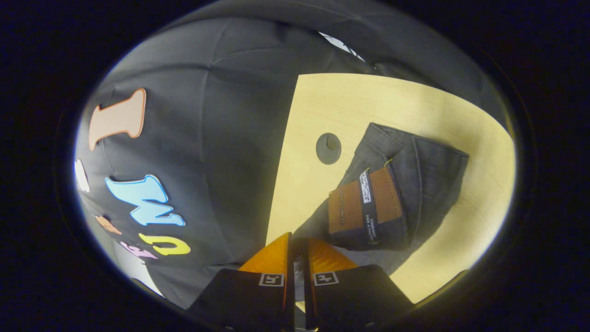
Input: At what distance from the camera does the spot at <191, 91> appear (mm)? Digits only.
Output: 275
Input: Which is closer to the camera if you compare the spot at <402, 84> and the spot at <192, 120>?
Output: spot at <402, 84>
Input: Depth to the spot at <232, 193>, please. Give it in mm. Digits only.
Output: 516
